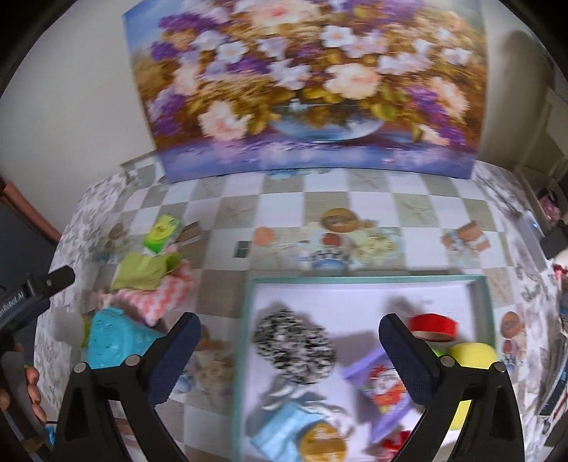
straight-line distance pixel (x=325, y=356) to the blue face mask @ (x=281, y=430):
9.0 cm.
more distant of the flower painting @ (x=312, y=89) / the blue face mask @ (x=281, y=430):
The flower painting.
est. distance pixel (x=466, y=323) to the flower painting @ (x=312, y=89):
37.0 cm.
